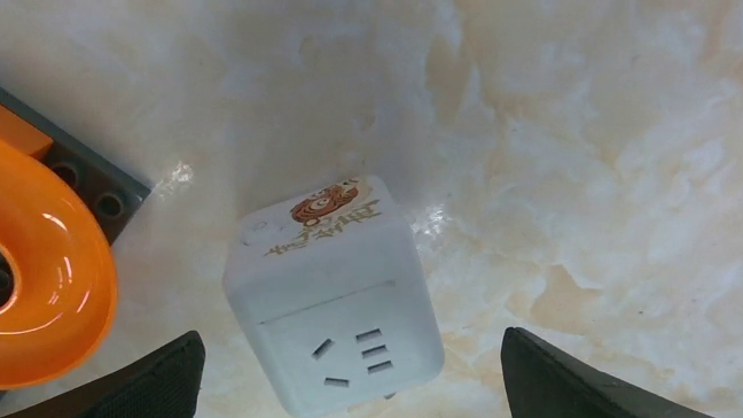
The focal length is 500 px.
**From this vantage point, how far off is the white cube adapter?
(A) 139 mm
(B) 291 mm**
(A) 139 mm

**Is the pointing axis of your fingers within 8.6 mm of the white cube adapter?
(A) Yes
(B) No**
(B) No

